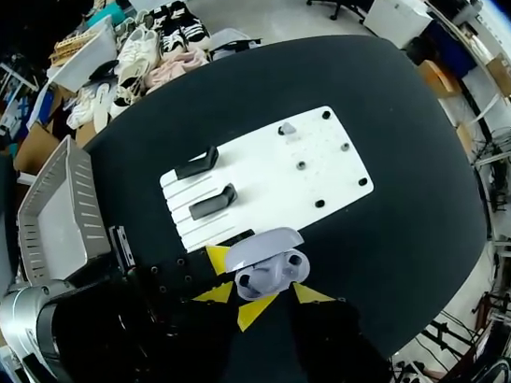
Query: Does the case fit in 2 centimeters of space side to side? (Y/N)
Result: N
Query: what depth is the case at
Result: 10.3 centimeters
